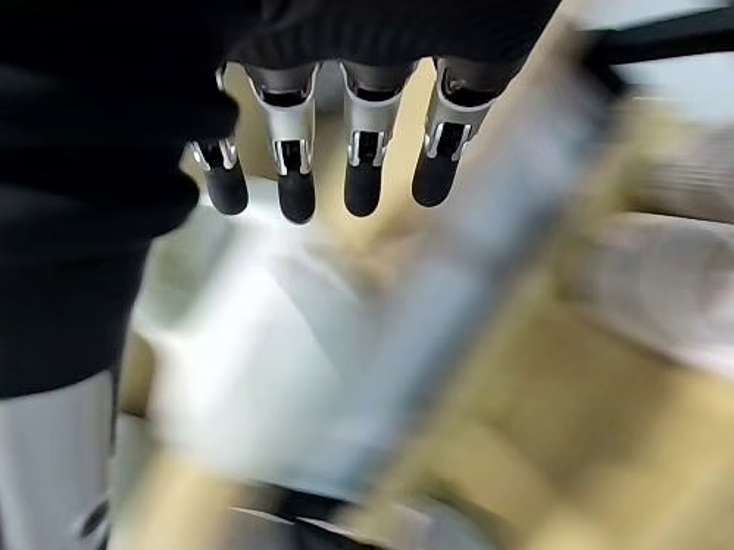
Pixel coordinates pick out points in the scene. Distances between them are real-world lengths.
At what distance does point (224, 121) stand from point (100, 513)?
0.213 ft

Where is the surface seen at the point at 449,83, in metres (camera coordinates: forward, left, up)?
(0.115, -0.020, 0.046)

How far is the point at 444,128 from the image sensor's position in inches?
5.41

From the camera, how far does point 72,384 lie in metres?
0.059

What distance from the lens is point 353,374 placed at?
0.258 metres

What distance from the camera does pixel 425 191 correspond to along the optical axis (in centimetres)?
16.9

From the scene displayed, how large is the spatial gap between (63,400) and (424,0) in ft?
0.241

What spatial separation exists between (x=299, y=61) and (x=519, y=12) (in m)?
0.034

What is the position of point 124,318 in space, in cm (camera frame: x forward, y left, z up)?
(6.2, 3.4, -0.6)

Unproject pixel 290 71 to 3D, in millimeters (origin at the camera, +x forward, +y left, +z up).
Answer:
(109, 18, 47)

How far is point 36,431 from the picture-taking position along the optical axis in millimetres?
58

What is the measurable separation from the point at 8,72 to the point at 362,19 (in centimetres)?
4.6

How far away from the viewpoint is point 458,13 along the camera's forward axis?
7.1 centimetres

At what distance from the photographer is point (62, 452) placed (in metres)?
0.062

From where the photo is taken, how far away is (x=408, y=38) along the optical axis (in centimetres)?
7.4

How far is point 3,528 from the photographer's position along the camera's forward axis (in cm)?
6.2

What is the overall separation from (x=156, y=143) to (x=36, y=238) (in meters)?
0.017
